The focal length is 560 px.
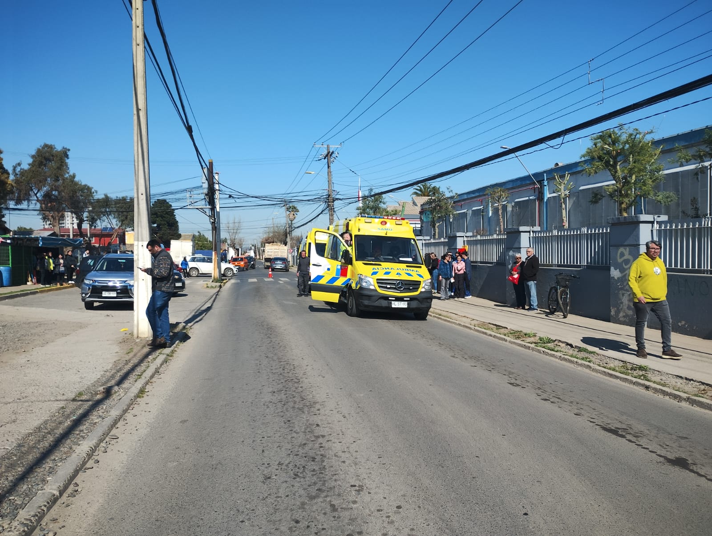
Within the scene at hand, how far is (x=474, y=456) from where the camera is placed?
15.4 ft

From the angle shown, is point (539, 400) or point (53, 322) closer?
point (539, 400)

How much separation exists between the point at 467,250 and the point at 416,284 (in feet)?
27.9

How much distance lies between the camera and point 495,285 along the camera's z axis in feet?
63.8

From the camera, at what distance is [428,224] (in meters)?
54.9

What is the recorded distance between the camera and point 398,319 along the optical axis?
1457 centimetres

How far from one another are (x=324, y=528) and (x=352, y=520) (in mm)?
203

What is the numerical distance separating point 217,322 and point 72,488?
10.1 metres

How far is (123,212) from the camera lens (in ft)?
199

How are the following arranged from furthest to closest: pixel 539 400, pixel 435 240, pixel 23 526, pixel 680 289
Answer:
pixel 435 240 > pixel 680 289 > pixel 539 400 > pixel 23 526

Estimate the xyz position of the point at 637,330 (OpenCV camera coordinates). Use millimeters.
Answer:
(4537, 1017, 9102)

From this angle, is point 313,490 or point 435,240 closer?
point 313,490

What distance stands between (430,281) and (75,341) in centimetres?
806

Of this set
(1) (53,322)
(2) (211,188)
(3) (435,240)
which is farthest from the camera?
(2) (211,188)

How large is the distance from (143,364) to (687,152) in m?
24.8

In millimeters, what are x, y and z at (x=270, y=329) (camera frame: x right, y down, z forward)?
(-1913, 1366, 12586)

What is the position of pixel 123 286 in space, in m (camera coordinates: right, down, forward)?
(-6.48, 0.53, 15.71)

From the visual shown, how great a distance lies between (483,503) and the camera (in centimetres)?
383

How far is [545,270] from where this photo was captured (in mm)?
16281

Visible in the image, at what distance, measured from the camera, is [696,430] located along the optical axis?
558 cm

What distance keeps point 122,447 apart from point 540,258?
46.4 ft

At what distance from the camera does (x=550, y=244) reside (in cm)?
1623

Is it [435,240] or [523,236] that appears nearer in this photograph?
[523,236]
